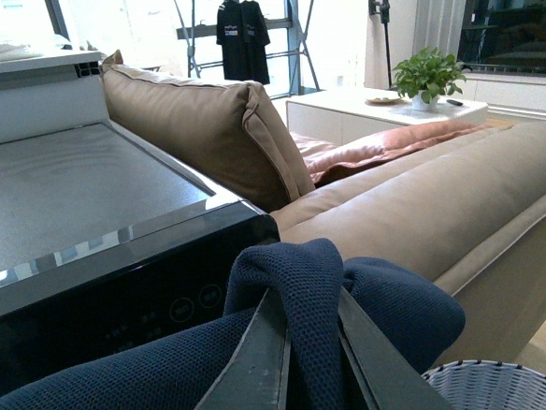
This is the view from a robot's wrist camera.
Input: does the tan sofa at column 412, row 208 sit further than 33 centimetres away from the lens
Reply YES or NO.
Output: YES
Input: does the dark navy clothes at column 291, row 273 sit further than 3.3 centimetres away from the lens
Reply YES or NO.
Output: YES
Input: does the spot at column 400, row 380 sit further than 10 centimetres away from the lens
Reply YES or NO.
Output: NO
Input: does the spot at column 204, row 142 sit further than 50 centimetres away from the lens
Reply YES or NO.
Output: YES
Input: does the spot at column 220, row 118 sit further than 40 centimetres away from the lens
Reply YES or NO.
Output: YES
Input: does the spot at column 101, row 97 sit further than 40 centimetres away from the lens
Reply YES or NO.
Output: YES
